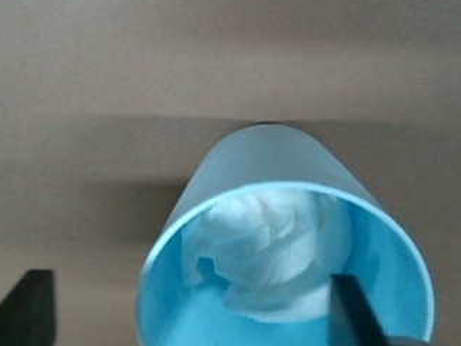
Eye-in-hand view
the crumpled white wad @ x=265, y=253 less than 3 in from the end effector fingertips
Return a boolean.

true

